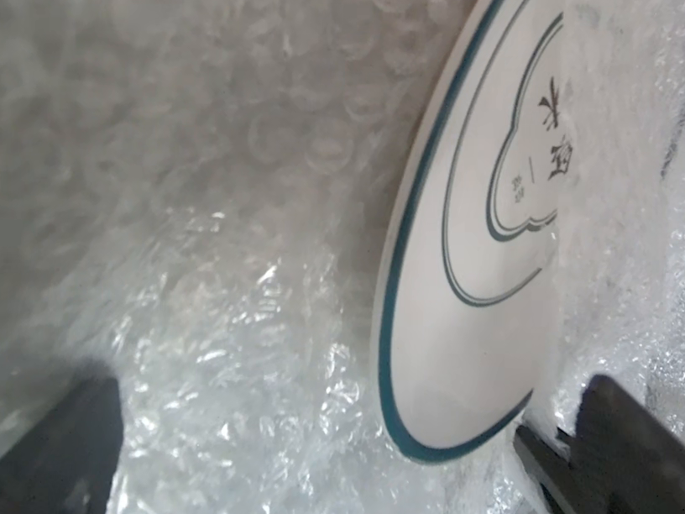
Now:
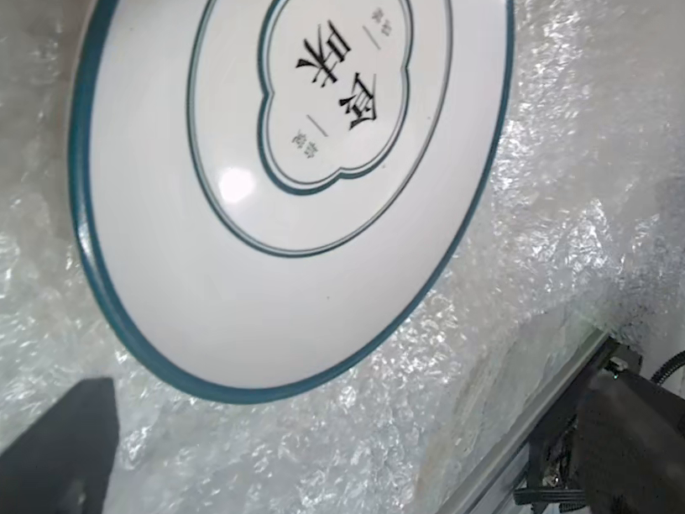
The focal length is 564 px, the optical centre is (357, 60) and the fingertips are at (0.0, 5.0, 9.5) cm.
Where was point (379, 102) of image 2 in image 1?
[573, 155]
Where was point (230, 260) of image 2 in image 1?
[436, 301]
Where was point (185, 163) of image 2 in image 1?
[442, 189]
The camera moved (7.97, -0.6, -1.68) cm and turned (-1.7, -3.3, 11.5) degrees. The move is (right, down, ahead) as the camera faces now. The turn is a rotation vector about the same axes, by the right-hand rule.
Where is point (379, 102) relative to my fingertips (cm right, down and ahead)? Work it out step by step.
Same point in image 1: (573, 155)
Lens distortion: small
With the camera's turn undone = (573, 155) rotated by (1.7, 3.3, -11.5) degrees = (624, 91)
Parallax in x = 624 - 379 = 245 px
Pixels from centre = 624 - 357 = 267 px
Depth = (focal length · move right - pixels from centre · move ahead) / parallax = (564 · 7.97 - 267 · (-1.68)) / 245 = (4495.08 - (-448.56)) / 245 = 4943.64 / 245 = 20.2 cm
Right of the camera = (x - centre x) · depth / focal length = (379 - 357) · 20.2 / 564 = 0.8 cm
Down from the camera = (y - centre y) · depth / focal length = (102 - 60) · 20.2 / 564 = 1.5 cm
From the fingertips = (right, down, depth) - fingertips = (0.8, 1.5, 20.2) - (0.0, 5.0, 9.5) = (0.8, -3.5, 10.7) cm
Would the fingertips close on that exact spot? no
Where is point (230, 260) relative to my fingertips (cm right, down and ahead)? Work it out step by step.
Same point in image 1: (436, 301)
Lens distortion: small
With the camera's turn undone = (436, 301) rotated by (1.7, 3.3, -11.5) degrees = (513, 261)
Parallax in x = 513 - 230 = 283 px
Pixels from centre = 513 - 357 = 156 px
Depth = (focal length · move right - pixels from centre · move ahead) / parallax = (564 · 7.97 - 156 · (-1.68)) / 283 = (4495.08 - (-262.08)) / 283 = 4757.16 / 283 = 16.8 cm
Right of the camera ≈ -3.8 cm
Down from the camera ≈ 5.6 cm
From the fingertips = (right, down, depth) - fingertips = (-3.8, 5.6, 16.8) - (0.0, 5.0, 9.5) = (-3.8, 0.6, 7.3) cm
Would the fingertips close on that exact spot? no
